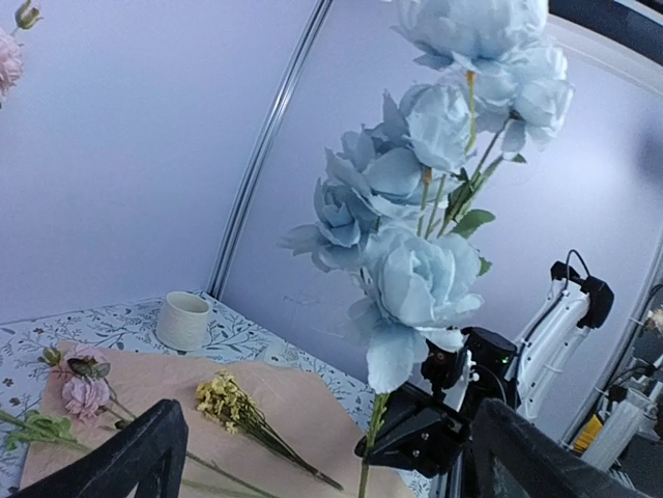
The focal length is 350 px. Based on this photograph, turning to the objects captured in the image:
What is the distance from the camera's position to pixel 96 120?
0.469m

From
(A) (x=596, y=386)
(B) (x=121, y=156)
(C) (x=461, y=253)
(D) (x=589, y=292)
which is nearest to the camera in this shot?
(C) (x=461, y=253)

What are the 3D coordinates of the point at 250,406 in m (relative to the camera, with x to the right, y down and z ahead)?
(-0.119, 0.245, 0.490)

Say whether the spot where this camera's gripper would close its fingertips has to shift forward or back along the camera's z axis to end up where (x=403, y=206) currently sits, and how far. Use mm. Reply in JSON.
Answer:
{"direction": "forward", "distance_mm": 76}

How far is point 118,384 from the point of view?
0.445 m

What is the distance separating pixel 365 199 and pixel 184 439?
13.3cm

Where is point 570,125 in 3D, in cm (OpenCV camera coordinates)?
(55.3, -27.3, 64.5)

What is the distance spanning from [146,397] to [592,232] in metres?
0.920

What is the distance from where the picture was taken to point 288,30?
0.791 m

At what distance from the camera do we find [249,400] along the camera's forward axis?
49.2cm

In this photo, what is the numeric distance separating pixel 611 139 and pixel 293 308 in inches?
35.26

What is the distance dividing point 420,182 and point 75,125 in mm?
542

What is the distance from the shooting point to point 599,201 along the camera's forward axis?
2.065 feet

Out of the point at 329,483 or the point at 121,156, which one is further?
the point at 121,156

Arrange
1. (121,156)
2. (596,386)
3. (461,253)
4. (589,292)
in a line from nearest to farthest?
1. (461,253)
2. (589,292)
3. (121,156)
4. (596,386)

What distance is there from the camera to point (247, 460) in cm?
41.8

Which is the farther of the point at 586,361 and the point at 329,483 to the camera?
the point at 586,361

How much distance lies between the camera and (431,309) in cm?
15.2

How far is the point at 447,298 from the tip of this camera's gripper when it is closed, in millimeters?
86

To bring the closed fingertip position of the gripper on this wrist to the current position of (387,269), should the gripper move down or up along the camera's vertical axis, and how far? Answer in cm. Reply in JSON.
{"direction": "up", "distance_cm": 4.1}

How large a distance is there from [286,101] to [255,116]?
106 millimetres

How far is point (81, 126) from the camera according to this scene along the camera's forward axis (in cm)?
44.6

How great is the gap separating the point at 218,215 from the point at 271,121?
28.3 centimetres

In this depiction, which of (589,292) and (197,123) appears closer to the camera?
(589,292)

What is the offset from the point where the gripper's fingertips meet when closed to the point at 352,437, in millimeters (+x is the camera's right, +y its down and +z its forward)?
(42, 285, 462)

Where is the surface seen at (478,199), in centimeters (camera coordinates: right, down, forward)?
(33.3, -10.0, 73.4)

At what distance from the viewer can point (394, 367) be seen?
162mm
